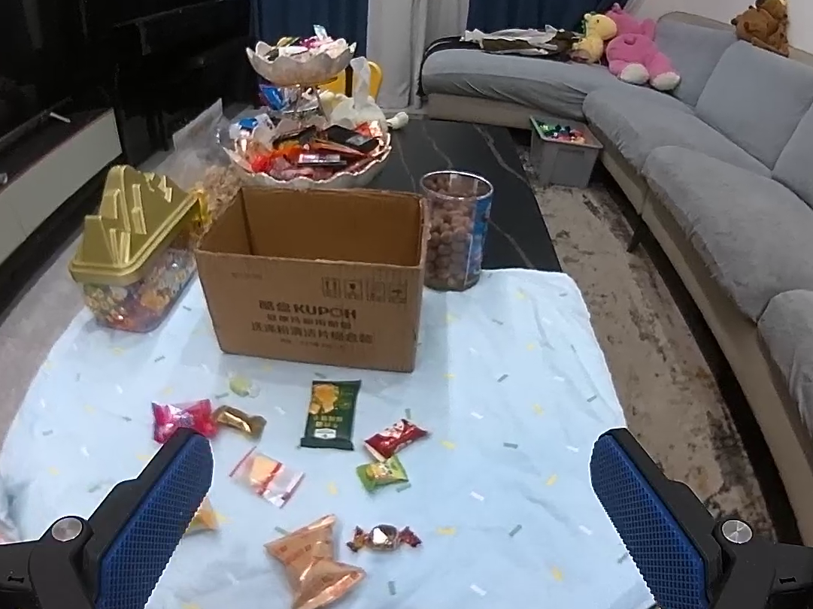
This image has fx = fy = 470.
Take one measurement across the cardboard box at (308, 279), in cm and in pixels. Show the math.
Physical size ≈ 20.0 cm
Edges: (301, 361), (316, 191)
Size in the image = √((316 − 301)² + (361 − 191)²) = 171 px
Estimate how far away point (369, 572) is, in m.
0.34
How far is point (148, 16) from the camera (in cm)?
142.7
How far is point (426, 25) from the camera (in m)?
2.36
